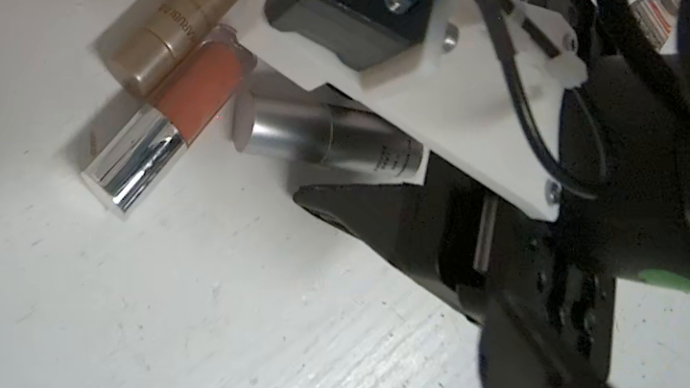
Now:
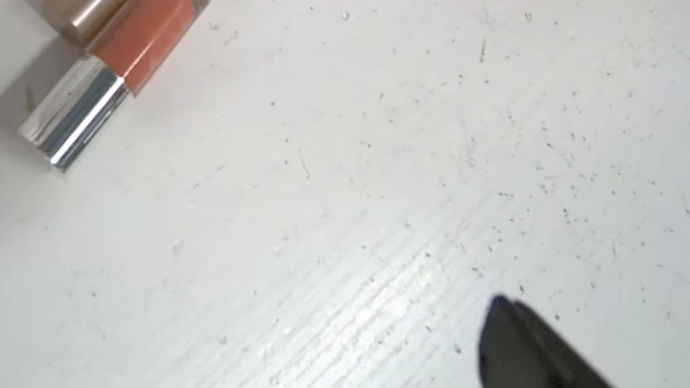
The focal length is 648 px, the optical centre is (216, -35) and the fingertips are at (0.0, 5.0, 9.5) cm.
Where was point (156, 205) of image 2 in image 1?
[200, 249]
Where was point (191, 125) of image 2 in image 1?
[233, 177]
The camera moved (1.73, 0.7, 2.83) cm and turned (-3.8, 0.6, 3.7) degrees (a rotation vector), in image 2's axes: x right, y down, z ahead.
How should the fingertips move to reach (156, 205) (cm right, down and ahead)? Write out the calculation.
Same point in image 1: (200, 249)
Lens distortion: small
Corrected for the turn = (200, 249) rotated by (3.8, -0.6, -3.7) degrees = (210, 200)
Shift in x = 210 - 156 = 54 px
Pixels from centre = 210 - 216 = -6 px
Depth = (focal length * move right - pixels from centre * move ahead) / shift = (648 * 1.73 - (-6) * 2.83) / 54 = (1121.04 - (-16.98)) / 54 = 1138.02 / 54 = 21.1 cm
Right of the camera ~ -2.0 cm
Down from the camera ~ 7.3 cm
Offset = (right, down, depth) - fingertips = (-2.0, 7.3, 21.1) - (0.0, 5.0, 9.5) = (-2.0, 2.3, 11.6) cm
Between the fingers? no
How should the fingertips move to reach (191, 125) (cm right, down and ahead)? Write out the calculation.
Same point in image 1: (233, 177)
Lens distortion: small
Corrected for the turn = (233, 177) rotated by (3.8, -0.6, -3.7) degrees = (238, 129)
Shift in x = 238 - 191 = 47 px
Pixels from centre = 238 - 216 = 22 px
Depth = (focal length * move right - pixels from centre * move ahead) / shift = (648 * 1.73 - 22 * 2.83) / 47 = (1121.04 - 62.26) / 47 = 1058.78 / 47 = 22.5 cm
Right of the camera ~ -0.9 cm
Down from the camera ~ 5.2 cm
Offset = (right, down, depth) - fingertips = (-0.9, 5.2, 22.5) - (0.0, 5.0, 9.5) = (-0.9, 0.2, 13.0) cm
Between the fingers? no
